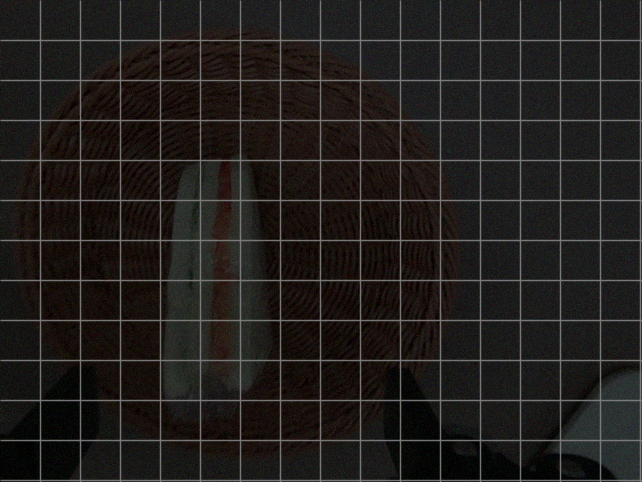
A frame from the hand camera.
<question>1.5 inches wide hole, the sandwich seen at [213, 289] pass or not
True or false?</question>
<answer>False</answer>
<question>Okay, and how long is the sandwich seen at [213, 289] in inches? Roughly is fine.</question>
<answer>Roughly 6 inches.</answer>
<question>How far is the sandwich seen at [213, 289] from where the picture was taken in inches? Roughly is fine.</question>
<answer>It's roughly 11 inches from the lens.</answer>
